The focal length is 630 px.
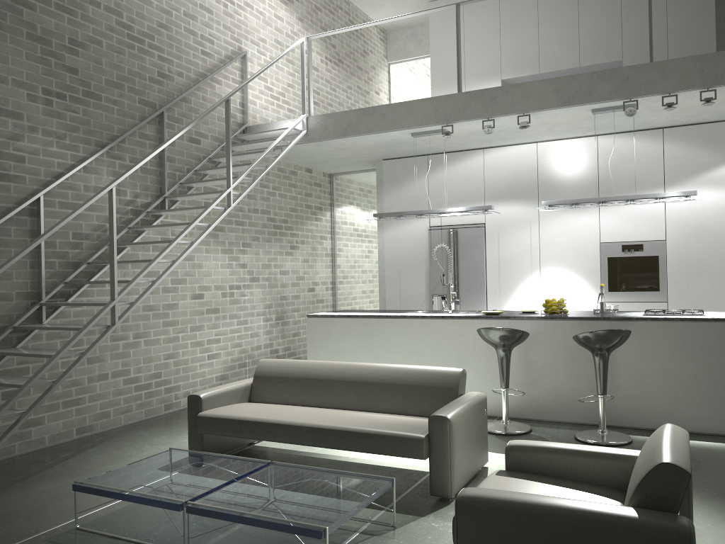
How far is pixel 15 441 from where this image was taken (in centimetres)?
508

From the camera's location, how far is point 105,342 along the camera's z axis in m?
5.90

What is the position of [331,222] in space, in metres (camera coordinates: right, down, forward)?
(-0.48, -0.77, 9.79)

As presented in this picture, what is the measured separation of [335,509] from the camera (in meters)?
3.06

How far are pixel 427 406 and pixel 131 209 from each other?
142 inches

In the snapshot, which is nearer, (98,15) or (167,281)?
(98,15)

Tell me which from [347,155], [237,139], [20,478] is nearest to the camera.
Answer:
[20,478]

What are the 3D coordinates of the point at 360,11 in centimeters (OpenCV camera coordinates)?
(-3, -451, 1088)

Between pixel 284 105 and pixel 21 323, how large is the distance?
15.7ft

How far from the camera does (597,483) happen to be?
9.70 feet

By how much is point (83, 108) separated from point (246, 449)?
11.2ft

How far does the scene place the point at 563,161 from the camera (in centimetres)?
758

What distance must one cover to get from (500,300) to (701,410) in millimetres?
3002

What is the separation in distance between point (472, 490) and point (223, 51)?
6.51 meters

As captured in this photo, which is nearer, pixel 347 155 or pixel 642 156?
pixel 642 156

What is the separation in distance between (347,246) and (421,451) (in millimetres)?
6049

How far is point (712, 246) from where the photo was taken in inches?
271

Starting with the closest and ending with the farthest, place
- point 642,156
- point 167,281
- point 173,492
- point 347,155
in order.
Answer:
1. point 173,492
2. point 167,281
3. point 642,156
4. point 347,155

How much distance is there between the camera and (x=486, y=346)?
20.0ft

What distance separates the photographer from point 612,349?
5.08 m

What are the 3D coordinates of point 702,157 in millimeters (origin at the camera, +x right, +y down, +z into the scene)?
(3745, -1259, 6912)

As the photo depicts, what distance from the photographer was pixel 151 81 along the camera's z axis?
649 centimetres
